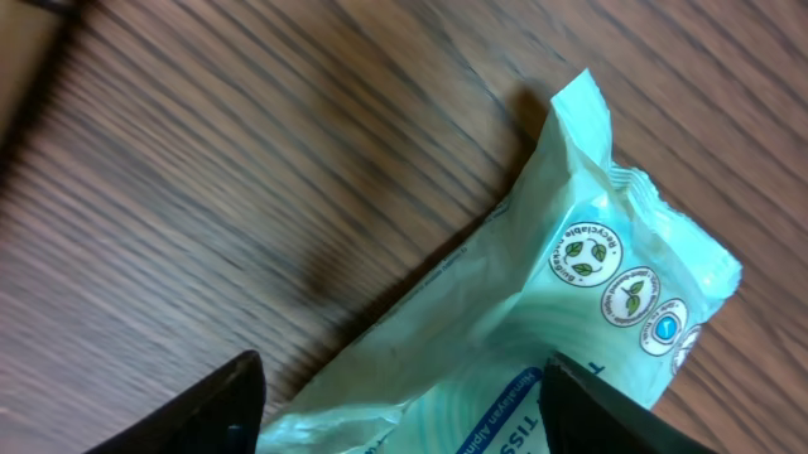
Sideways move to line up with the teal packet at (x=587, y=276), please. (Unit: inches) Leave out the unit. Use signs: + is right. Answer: 1.6
